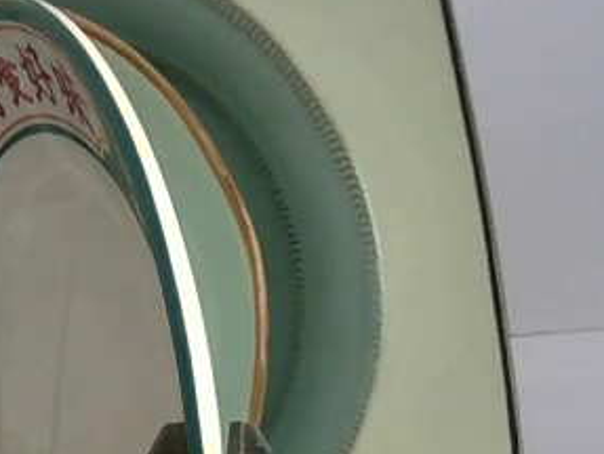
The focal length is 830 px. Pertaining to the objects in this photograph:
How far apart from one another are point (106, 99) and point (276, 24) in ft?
0.619

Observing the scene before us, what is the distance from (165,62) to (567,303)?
0.539 metres

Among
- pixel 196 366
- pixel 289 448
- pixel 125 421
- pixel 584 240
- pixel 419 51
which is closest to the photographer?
pixel 196 366

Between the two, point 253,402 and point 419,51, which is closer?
point 253,402

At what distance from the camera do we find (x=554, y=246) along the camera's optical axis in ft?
2.240

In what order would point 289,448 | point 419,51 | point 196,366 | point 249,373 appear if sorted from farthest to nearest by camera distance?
point 419,51
point 289,448
point 249,373
point 196,366

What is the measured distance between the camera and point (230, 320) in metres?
0.230

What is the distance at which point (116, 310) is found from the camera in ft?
0.561

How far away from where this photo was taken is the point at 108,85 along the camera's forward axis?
14.2 centimetres

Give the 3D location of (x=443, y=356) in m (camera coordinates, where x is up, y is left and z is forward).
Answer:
(-0.049, -0.052, 0.311)

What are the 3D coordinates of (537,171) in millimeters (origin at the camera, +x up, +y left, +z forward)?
(39, -174, 645)

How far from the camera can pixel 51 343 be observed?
190 mm

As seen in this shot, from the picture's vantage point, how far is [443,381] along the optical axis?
31.1cm

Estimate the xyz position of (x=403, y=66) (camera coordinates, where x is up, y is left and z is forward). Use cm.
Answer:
(5.6, -3.5, 30.7)

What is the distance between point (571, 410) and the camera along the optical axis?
66.8 cm

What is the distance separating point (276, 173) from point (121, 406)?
100mm

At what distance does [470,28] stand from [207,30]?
37.5cm

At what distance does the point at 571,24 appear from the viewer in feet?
1.872

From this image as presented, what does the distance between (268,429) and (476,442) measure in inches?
3.59

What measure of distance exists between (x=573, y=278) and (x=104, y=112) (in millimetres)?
611

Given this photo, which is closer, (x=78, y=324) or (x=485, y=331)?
(x=78, y=324)

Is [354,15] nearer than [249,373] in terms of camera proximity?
No

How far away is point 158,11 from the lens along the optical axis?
0.257 meters
